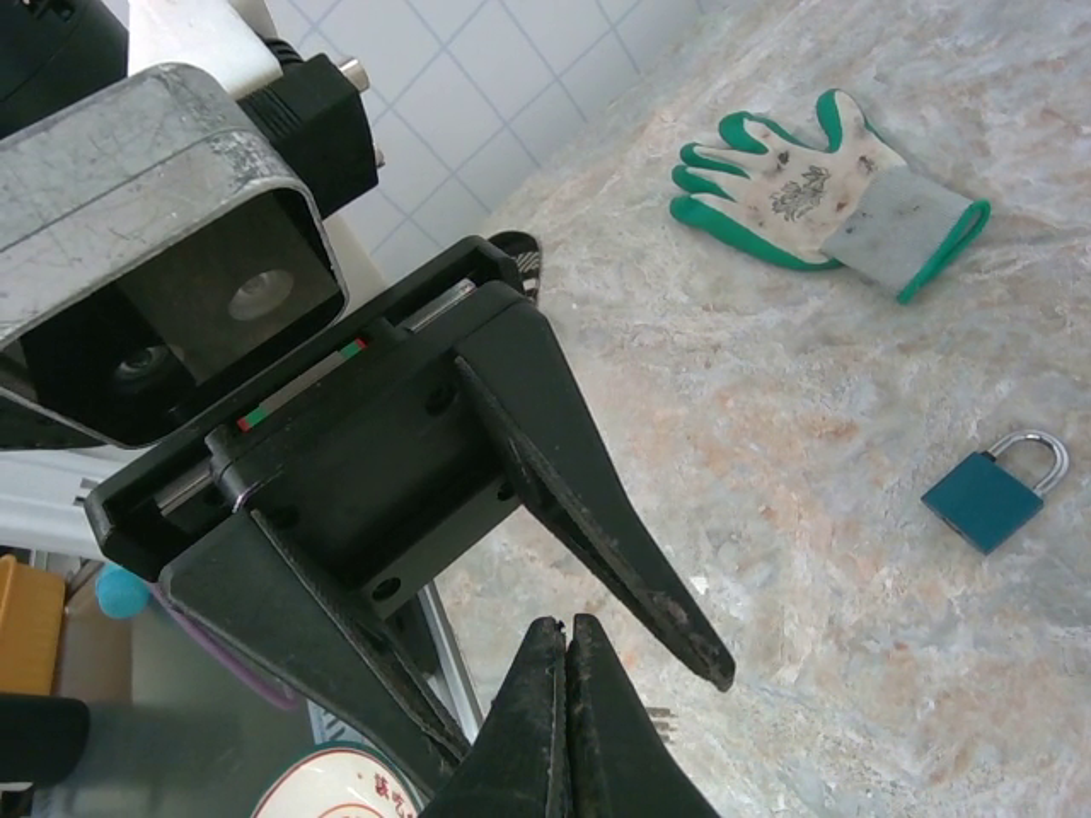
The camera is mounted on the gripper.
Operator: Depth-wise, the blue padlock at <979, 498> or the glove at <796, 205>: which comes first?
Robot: blue padlock
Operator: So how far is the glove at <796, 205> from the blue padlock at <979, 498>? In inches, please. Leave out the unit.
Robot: 8.8
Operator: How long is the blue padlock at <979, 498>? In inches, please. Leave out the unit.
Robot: 2.5
